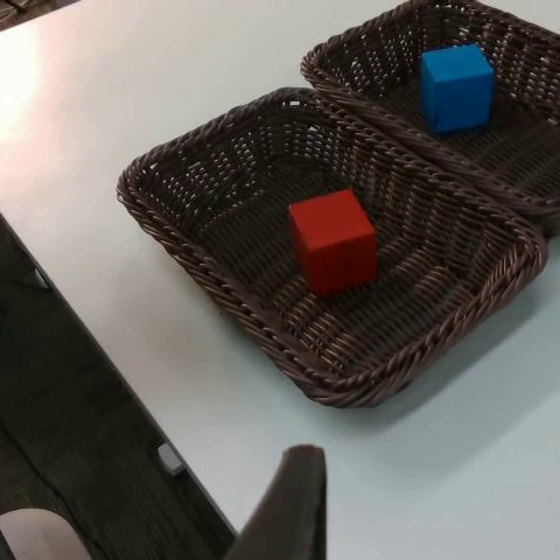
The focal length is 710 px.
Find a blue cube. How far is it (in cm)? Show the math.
Pixel: (456, 86)
Edges: (454, 46), (459, 128)
Size in the image = √((459 − 454)² + (128 − 46)²) = 82 px
Physical size ≈ 6.8 cm
Depth = focal length × physical size / size in the image = 710 × 6.8 / 82 = 58.9 cm
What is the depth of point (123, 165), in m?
0.652
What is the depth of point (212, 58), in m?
0.768
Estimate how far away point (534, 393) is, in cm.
45.5
